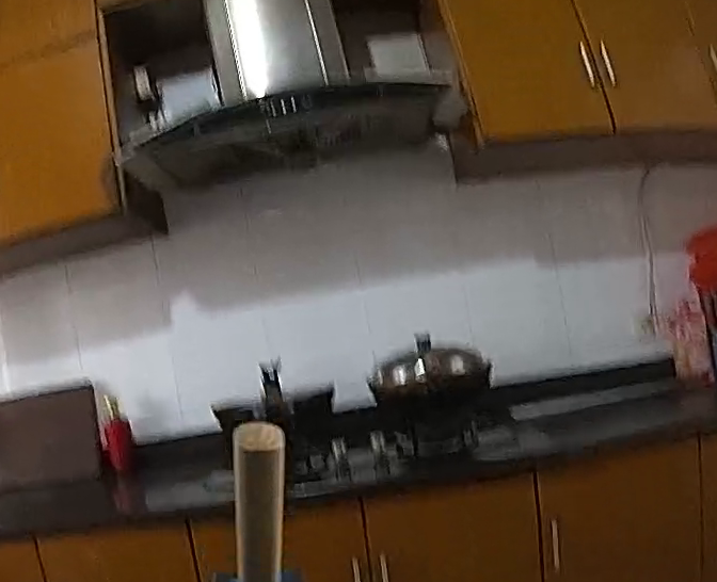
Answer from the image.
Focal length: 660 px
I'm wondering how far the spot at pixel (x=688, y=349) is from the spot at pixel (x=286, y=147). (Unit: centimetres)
approx. 131.2cm
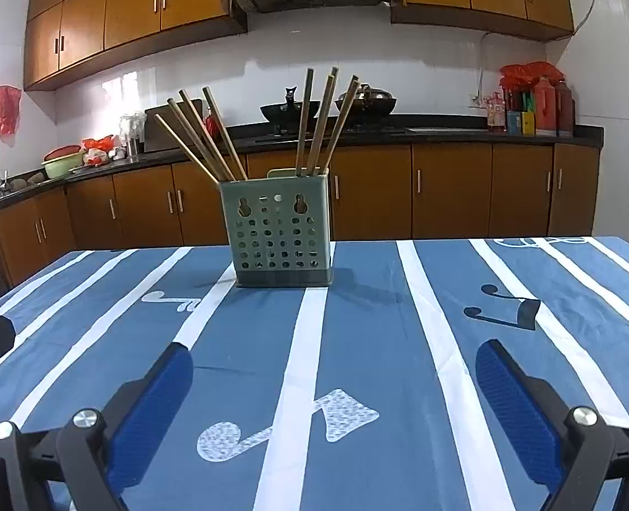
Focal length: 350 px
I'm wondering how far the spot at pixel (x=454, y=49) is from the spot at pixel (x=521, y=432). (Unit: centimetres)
approx. 229.9cm
